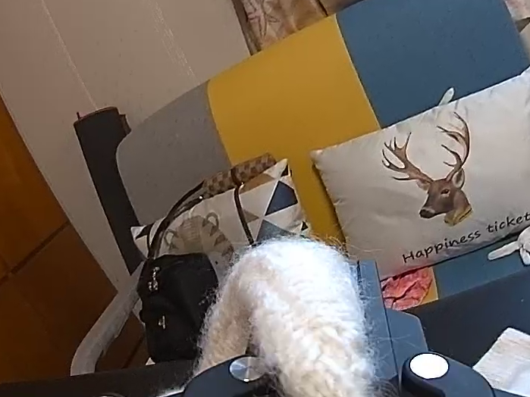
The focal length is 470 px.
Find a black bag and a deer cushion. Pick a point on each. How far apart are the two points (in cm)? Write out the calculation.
Black bag: at (175, 288), depth ≈ 96.8 cm
Deer cushion: at (449, 182), depth ≈ 88.7 cm
Offset in the image plane ≈ 62.4 cm
Depth offset = 96.8 - 88.7 = 8.1 cm
Total distance = √(offset in the image plane² + depth offset²) = √(62.4² + 8.1²) = 62.9 cm
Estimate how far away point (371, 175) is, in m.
0.94
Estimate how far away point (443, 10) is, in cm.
98.7
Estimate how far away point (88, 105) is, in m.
1.46
